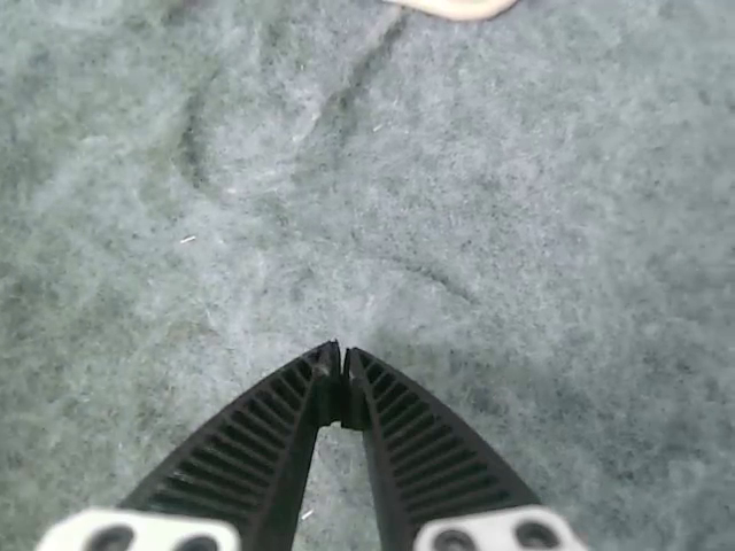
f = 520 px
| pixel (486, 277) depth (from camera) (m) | 0.137 |
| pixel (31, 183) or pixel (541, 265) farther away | pixel (31, 183) |
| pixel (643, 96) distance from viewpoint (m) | 0.140 |
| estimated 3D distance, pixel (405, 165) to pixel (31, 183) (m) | 0.116 |
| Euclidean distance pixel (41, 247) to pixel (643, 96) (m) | 0.177 |
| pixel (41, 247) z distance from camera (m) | 0.157 |
